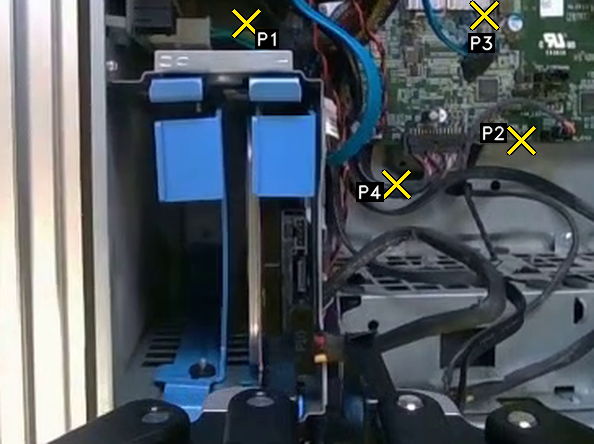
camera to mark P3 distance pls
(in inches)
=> 13.5 inches
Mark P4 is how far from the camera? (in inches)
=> 13.6 inches
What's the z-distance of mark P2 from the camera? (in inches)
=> 14.0 inches
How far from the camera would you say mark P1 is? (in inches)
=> 12.6 inches
